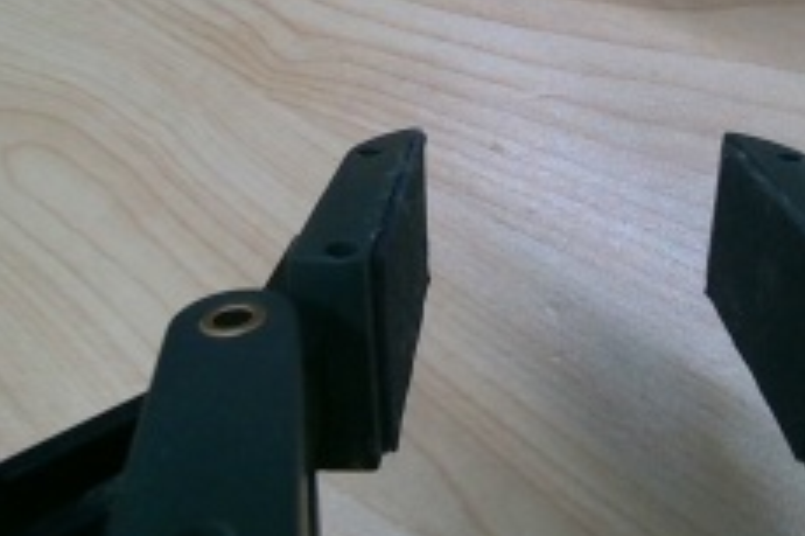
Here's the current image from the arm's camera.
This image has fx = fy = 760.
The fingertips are 3.0 centimetres off the table.
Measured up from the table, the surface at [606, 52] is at 0.0 centimetres.
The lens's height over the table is 12.8 centimetres.
